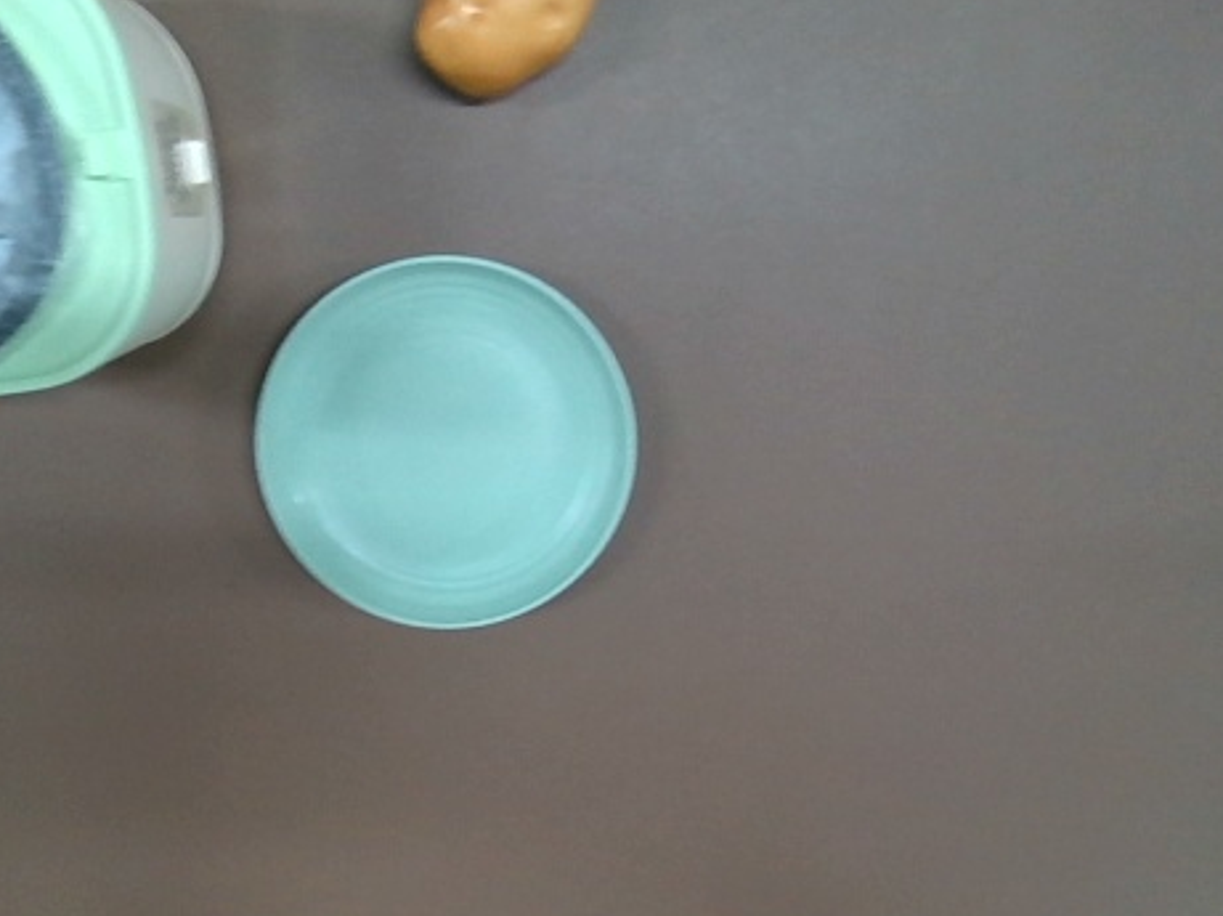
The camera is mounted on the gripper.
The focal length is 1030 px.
width (the pale green plate): 20 centimeters.
depth at the pale green plate: 56 centimeters.
